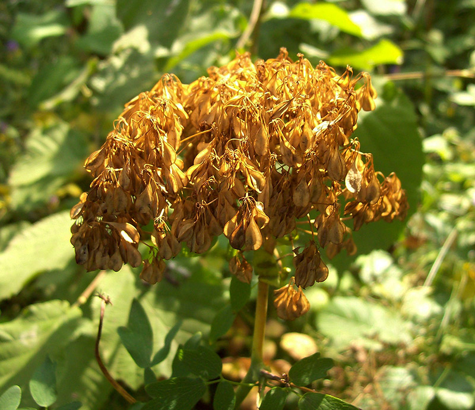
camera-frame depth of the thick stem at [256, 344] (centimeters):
25
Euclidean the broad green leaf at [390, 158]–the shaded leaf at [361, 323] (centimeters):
9
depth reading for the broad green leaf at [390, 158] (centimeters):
32
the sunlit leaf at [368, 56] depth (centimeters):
38
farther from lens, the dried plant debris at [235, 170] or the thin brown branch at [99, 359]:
thin brown branch
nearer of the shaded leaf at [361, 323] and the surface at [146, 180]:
surface at [146, 180]
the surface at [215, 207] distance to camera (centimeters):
22
